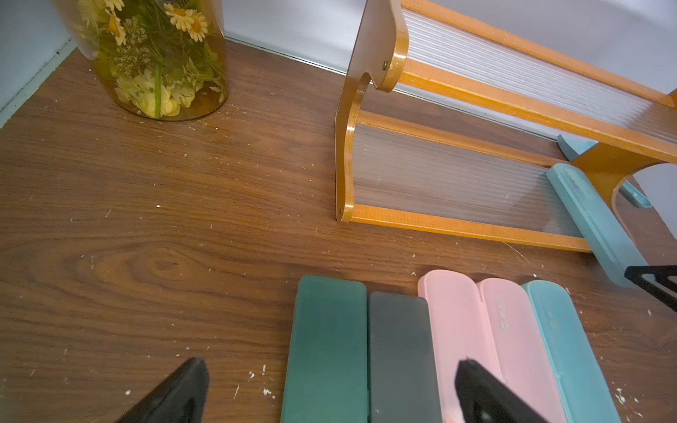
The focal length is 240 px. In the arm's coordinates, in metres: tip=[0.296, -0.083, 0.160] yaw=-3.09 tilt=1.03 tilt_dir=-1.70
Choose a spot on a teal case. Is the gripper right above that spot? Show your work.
Teal case: at (325, 384)
Where the gripper would land: (296, 372)
Gap right in the picture ≈ 0.027 m
Gap up in the picture ≈ -0.007 m
Picture right, in the arm's axes = (cos(yaw), sin(yaw)) = (cos(-3.09), sin(-3.09)) = (-0.999, -0.052)
Picture up, in the arm's axes = (-sin(yaw), cos(yaw)) = (0.052, -0.999)
Move = gap right × picture right + gap up × picture up = 0.027 × (-0.999, -0.052) + (-0.007) × (0.052, -0.999) = (-0.027, 0.006) m
Goal = tip + move = (0.296, -0.083) + (-0.027, 0.006) = (0.269, -0.077) m
Distance to move = √((-0.027)² + 0.006²) = 0.028 m
Lined up (within 0.02 m)? 0.028 ≥ 0.02, so no
